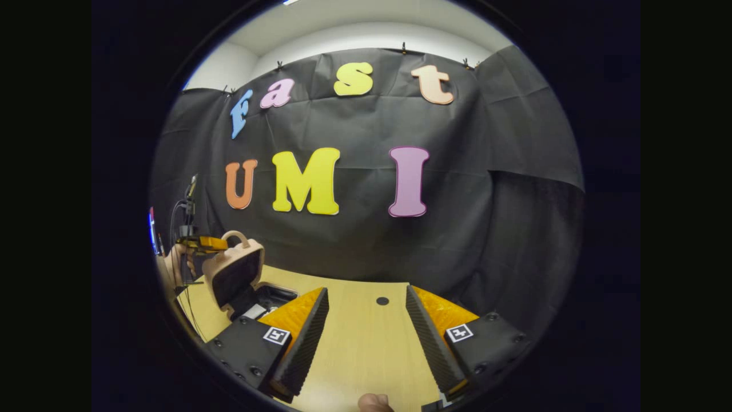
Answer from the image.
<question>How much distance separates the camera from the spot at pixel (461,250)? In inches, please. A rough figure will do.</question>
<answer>About 32 in.</answer>
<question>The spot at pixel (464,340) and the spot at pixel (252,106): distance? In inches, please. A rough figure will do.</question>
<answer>About 51 in.</answer>
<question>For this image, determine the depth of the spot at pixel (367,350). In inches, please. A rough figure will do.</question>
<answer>About 18 in.</answer>
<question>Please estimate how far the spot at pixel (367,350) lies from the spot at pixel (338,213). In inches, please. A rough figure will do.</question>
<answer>About 25 in.</answer>
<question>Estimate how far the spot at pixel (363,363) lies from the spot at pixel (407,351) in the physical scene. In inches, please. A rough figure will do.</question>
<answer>About 6 in.</answer>
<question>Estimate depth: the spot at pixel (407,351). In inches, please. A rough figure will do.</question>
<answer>About 18 in.</answer>
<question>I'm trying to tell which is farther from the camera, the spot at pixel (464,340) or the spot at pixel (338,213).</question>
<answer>The spot at pixel (338,213).</answer>
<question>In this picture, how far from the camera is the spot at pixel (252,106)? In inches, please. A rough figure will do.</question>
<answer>About 30 in.</answer>
